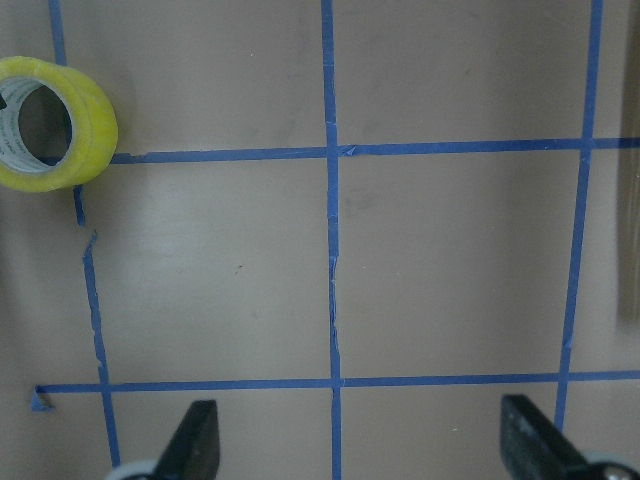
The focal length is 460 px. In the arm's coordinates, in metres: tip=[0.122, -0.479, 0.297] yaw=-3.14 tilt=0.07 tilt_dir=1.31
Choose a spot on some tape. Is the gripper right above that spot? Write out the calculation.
Tape: at (23, 74)
Where the gripper would land: (340, 250)
Gap right in the image ~ -0.259 m
Gap up in the image ~ 0.161 m
Image right, in the arm's axes = (cos(yaw), sin(yaw)) = (cos(-3.14), sin(-3.14)) = (-1.000, -0.002)
Image up, in the arm's axes = (-sin(yaw), cos(yaw)) = (0.002, -1.000)
Move = gap right * image right + gap up * image up = -0.259 * (-1.000, -0.002) + 0.161 * (0.002, -1.000) = (0.259, -0.160) m
Target = tip + move = (0.122, -0.479) + (0.259, -0.160) = (0.381, -0.639) m
Length of the move = sqrt(0.259**2 + (-0.160)**2) = 0.304 m
Lined up (within 0.02 m)? 0.304 >= 0.02, so no
